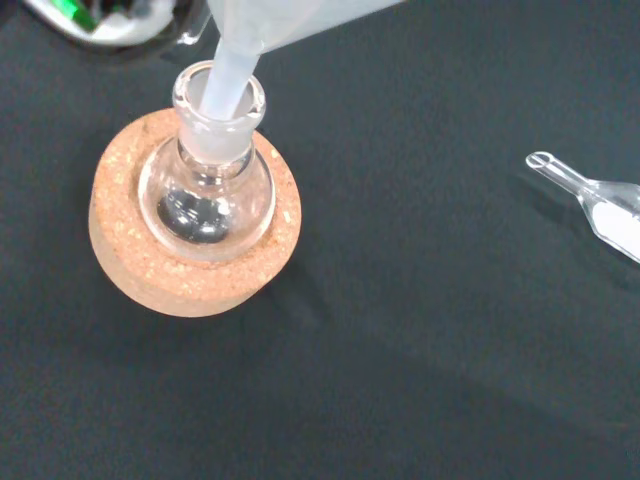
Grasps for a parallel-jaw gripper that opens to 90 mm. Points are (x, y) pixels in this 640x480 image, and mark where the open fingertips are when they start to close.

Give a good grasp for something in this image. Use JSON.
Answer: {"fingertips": [[79, 110], [308, 195]]}

